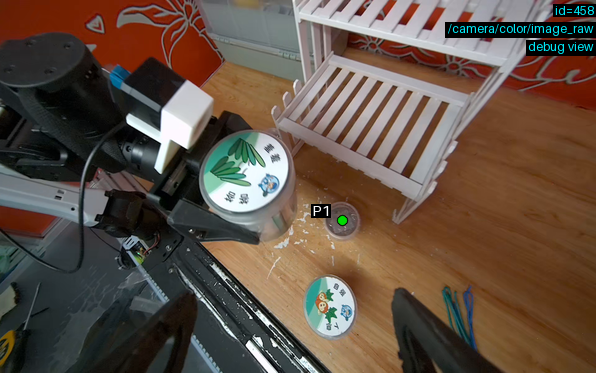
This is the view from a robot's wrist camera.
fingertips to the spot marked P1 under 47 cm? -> yes
